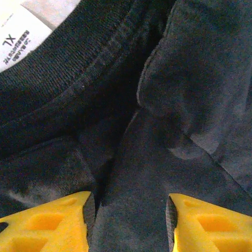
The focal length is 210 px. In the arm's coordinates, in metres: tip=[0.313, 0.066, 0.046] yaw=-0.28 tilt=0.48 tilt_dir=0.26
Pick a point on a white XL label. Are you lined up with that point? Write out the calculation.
White XL label: pixel (14, 44)
Spot straight below the gripper: (116, 184)
Gap right in the image ≈ -0.043 m
Gap up in the image ≈ 0.071 m
Image right, in the arm's axes = (cos(yaw), sin(yaw)) = (cos(-0.28), sin(-0.28)) = (0.961, -0.276)
Image up, in the arm's axes = (-sin(yaw), cos(yaw)) = (0.276, 0.961)
Move = gap right · image right + gap up · image up = -0.043 · (0.961, -0.276) + 0.071 · (0.276, 0.961) = (-0.022, 0.080) m
Target = tip + move = (0.313, 0.066) + (-0.022, 0.080) = (0.291, 0.146) m
Distance to move = √((-0.022)² + 0.080²) = 0.083 m
Lined up (within 0.02 m)? 0.083 ≥ 0.02, so no
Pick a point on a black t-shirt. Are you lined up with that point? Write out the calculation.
Black t-shirt: pixel (174, 105)
Spot straight below the gripper: (116, 184)
Gap right in the image ≈ 0.034 m
Gap up in the image ≈ 0.042 m
Image right, in the arm's axes = (cos(yaw), sin(yaw)) = (cos(-0.28), sin(-0.28)) = (0.961, -0.276)
Image up, in the arm's axes = (-sin(yaw), cos(yaw)) = (0.276, 0.961)
Move = gap right · image right + gap up · image up = 0.034 · (0.961, -0.276) + 0.042 · (0.276, 0.961) = (0.044, 0.031) m
Target = tip + move = (0.313, 0.066) + (0.044, 0.031) = (0.357, 0.097) m
Distance to move = √(0.044² + 0.031²) = 0.054 m
Lined up (within 0.02 m)? 0.054 ≥ 0.02, so no
